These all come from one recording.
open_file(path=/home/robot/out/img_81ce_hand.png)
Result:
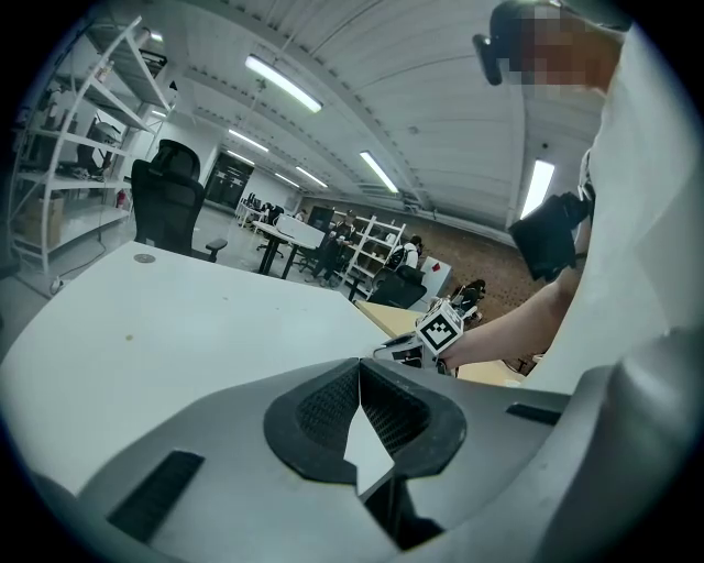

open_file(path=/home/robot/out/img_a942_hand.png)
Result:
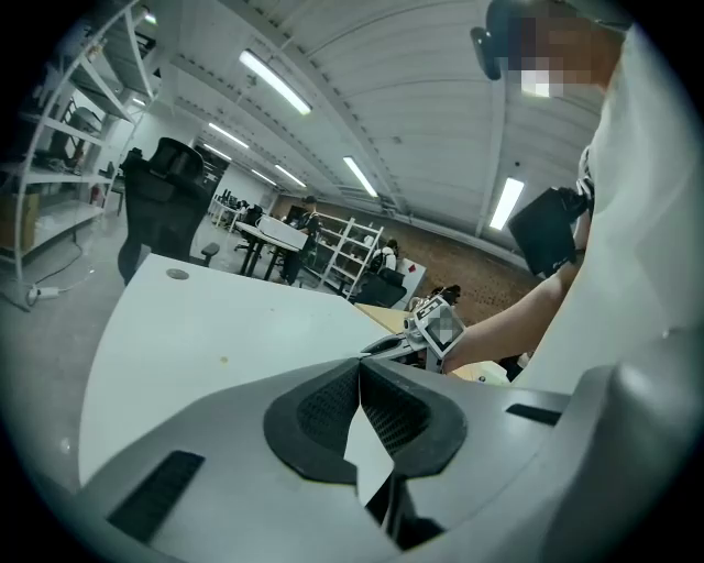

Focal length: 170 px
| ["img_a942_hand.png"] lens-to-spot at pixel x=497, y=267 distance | 9.6 feet. |
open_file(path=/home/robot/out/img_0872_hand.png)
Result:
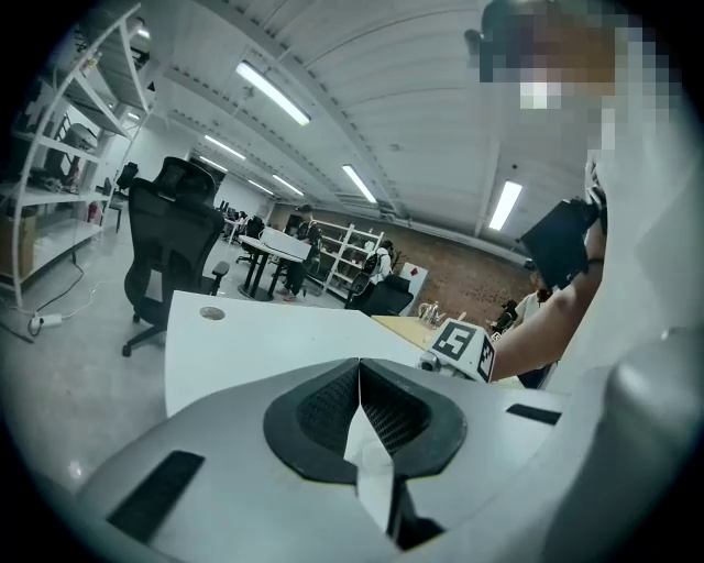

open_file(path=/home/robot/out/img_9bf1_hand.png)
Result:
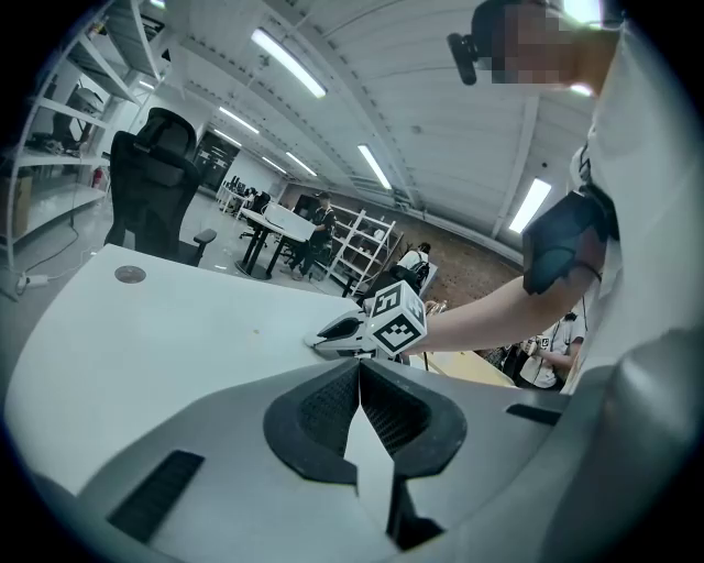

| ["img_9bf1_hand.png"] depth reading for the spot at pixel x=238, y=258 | 7.5 feet. |
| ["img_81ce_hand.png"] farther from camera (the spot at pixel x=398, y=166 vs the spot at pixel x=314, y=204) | The spot at pixel x=314, y=204. |
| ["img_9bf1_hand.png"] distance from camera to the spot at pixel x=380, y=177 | 9.5 feet. |
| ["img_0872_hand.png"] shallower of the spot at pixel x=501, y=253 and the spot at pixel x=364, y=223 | The spot at pixel x=501, y=253. |
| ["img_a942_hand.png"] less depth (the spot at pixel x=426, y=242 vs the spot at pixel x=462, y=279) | The spot at pixel x=462, y=279. |
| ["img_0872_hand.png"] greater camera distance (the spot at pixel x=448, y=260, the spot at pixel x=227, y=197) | The spot at pixel x=227, y=197. |
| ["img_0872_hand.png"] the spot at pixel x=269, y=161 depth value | 12.3 feet. |
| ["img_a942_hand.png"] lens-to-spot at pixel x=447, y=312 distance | 0.8 feet. |
